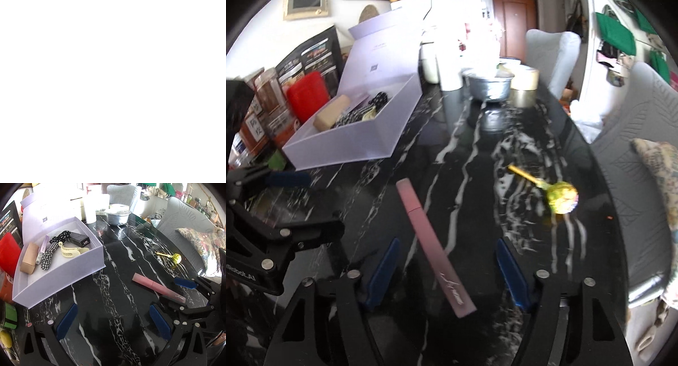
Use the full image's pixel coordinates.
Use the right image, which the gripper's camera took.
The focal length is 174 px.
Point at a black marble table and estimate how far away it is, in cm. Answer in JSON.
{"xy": [474, 175], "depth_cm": 17.7}
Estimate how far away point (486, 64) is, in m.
0.329
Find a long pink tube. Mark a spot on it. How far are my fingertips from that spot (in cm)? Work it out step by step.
Where the fingertips would meet: pixel (449, 239), depth ≈ 12.9 cm
Long pink tube: pixel (434, 249), depth ≈ 13.1 cm
Ahead = object depth − fingertip depth = 13.1 − 12.9 = 0.2 cm
Right of the fingertips ≈ -1.2 cm
Down from the fingertips ≈ 0.9 cm
Distance = √(ahead² + right² + down²) = √(0.2² + (-1.2)² + 0.9²) = 1.5 cm
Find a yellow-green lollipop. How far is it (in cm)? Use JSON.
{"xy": [559, 196], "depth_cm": 12.3}
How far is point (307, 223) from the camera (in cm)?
8.0
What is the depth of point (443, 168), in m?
0.188
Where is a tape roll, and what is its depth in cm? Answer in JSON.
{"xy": [525, 77], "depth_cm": 30.3}
